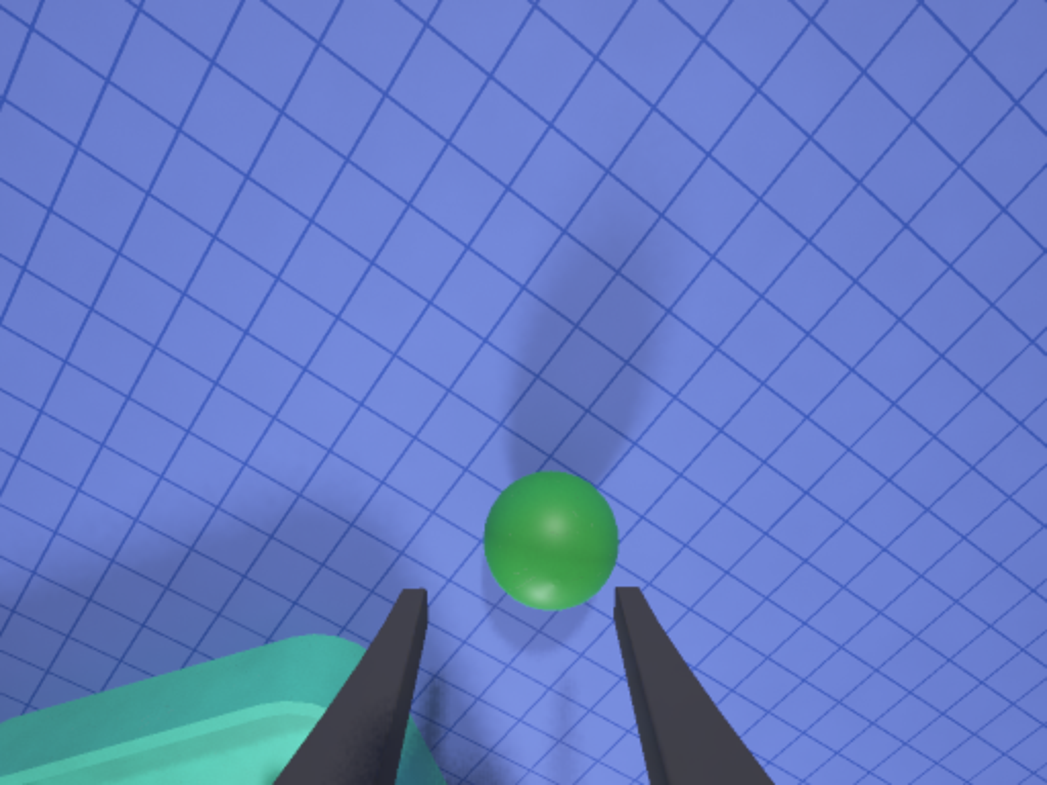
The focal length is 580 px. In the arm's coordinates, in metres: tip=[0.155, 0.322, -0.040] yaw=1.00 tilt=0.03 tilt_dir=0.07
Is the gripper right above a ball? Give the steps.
Ball: at (551, 540)
Going straight down, the gripper lands at: (518, 524)
Error right in the image ~ 0.008 m
Error up in the image ~ -0.002 m
Image right, in the arm's axes = (cos(yaw), sin(yaw)) = (cos(1.00), sin(1.00)) = (0.540, 0.841)
Image up, in the arm's axes = (-sin(yaw), cos(yaw)) = (-0.841, 0.540)
Move = error right * image right + error up * image up = 0.008 * (0.540, 0.841) + (-0.002) * (-0.841, 0.540) = (0.006, 0.006) m
Goal = tip + move = (0.155, 0.322) + (0.006, 0.006) = (0.161, 0.328) m
Distance to move = sqrt(0.006**2 + 0.006**2) = 0.008 m
Lined up (within 0.02 m)? 0.008 < 0.02, so yes
